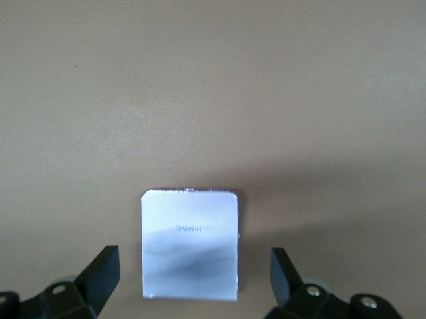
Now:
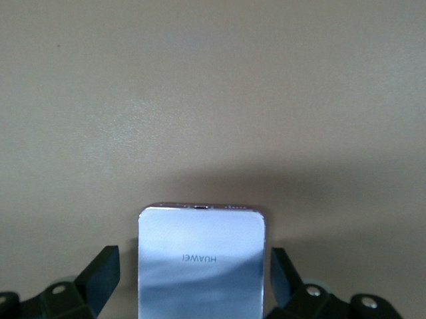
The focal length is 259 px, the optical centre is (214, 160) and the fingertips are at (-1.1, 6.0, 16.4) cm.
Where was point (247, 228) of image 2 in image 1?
[224, 205]
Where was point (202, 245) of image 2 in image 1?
[190, 219]
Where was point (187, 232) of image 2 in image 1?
[178, 209]
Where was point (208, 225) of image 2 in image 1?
[194, 203]
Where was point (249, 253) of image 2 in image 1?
[226, 224]
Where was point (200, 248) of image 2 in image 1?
[188, 221]
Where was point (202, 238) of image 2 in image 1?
[189, 213]
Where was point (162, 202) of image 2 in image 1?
[159, 186]
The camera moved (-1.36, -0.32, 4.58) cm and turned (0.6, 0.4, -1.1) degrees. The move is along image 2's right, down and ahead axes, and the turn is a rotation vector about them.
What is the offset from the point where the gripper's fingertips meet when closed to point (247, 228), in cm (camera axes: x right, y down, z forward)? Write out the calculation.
Same point in image 1: (224, 205)
Lens distortion: small
With the camera's turn undone = (224, 205) rotated by (-0.6, -0.4, 1.1) degrees = (221, 208)
Disparity in x = 221 - 247 = -26 px
Pixels from centre = 221 - 214 = 7 px
Depth = (focal length · move right - pixels from centre · move ahead) / disparity = (259 · (-1.36) - 7 · 4.58) / (-26) = (-352.24 - 32.06) / (-26) = -384.3 / (-26) = 14.8 cm
Right of the camera = (x - centre x) · depth / focal length = (247 - 214) · 14.8 / 259 = 1.9 cm
Down from the camera = (y - centre y) · depth / focal length = (228 - 160) · 14.8 / 259 = 3.9 cm
From the fingertips = (right, down, depth) - fingertips = (1.9, 3.9, 14.8) - (-1.1, 6.0, 16.4) = (3.0, -2.1, -1.6) cm
Between the fingers? no
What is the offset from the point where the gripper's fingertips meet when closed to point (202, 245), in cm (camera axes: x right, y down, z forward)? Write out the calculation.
Same point in image 1: (190, 219)
Lens distortion: small
With the camera's turn undone = (190, 219) rotated by (-0.6, -0.4, 1.1) degrees = (187, 221)
Disparity in y = 221 - 245 = -24 px
Pixels from centre = 221 - 160 = 61 px
Depth = (focal length · move down - pixels from centre · move ahead) / disparity = (259 · (-0.32) - 61 · 4.58) / (-24) = (-82.88 - 279.38) / (-24) = -362.26 / (-24) = 15.1 cm
Right of the camera = (x - centre x) · depth / focal length = (202 - 214) · 15.1 / 259 = -0.7 cm
Down from the camera = (y - centre y) · depth / focal length = (245 - 160) · 15.1 / 259 = 5.0 cm
From the fingertips = (right, down, depth) - fingertips = (-0.7, 5.0, 15.1) - (-1.1, 6.0, 16.4) = (0.4, -1.0, -1.3) cm
Between the fingers? maybe
